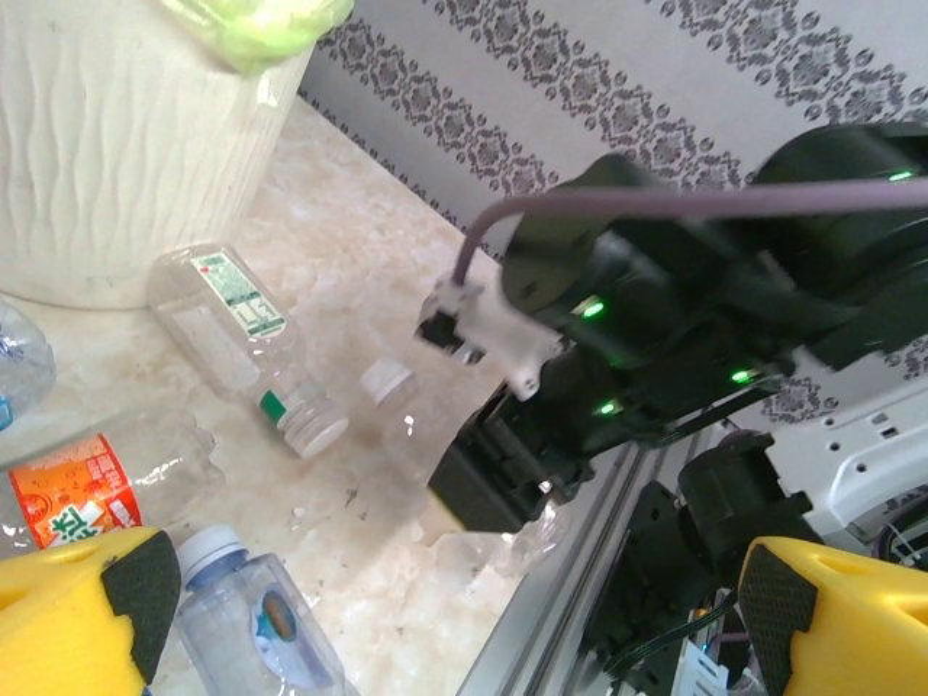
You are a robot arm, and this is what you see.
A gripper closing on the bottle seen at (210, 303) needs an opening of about 73 millimetres.
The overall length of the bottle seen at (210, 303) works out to 166 millimetres.
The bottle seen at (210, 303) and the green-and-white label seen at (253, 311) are 27 millimetres apart.
